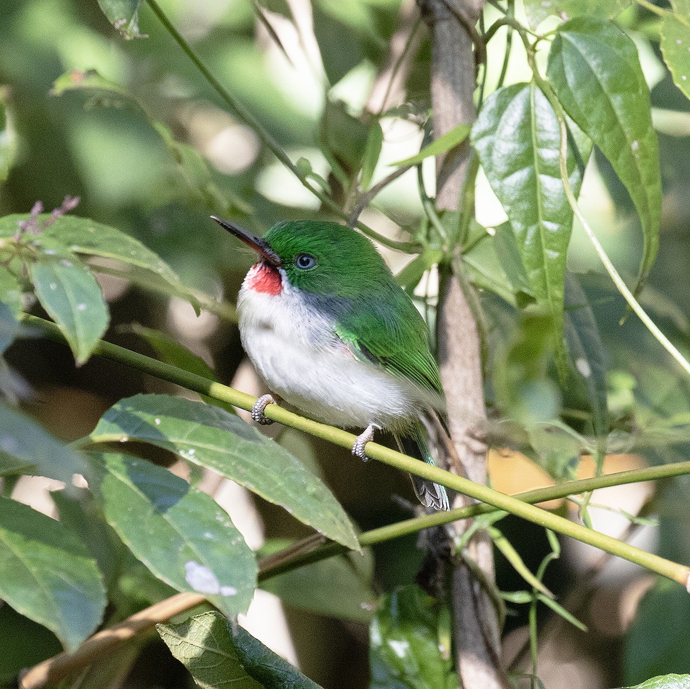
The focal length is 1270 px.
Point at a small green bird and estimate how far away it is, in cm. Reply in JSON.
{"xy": [339, 338], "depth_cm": 34.0}
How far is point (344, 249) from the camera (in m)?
0.35
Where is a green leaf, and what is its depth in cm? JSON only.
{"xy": [613, 112], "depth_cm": 27.9}
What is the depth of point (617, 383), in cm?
37.1
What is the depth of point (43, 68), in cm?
43.9
